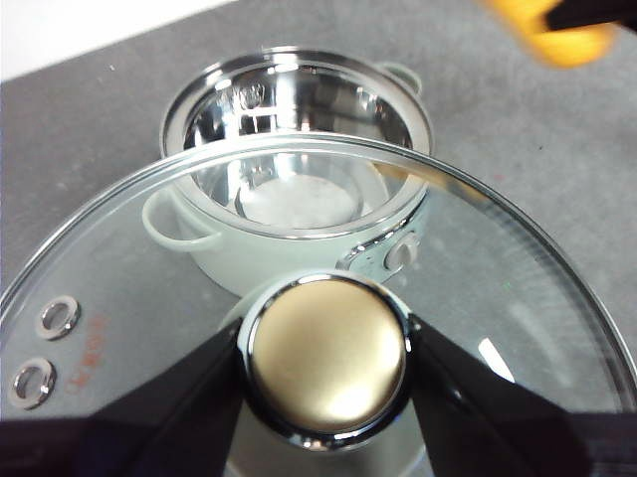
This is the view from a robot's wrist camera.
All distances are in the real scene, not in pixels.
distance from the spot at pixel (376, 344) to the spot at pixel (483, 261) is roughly 421 mm
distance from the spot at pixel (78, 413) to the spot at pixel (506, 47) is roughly 769 mm
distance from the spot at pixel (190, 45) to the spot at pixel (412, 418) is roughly 709 mm
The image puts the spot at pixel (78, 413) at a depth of 385 mm.
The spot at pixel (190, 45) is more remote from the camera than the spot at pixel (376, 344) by 591 mm.
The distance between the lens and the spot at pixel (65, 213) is 503 mm.
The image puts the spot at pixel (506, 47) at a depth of 739 mm.
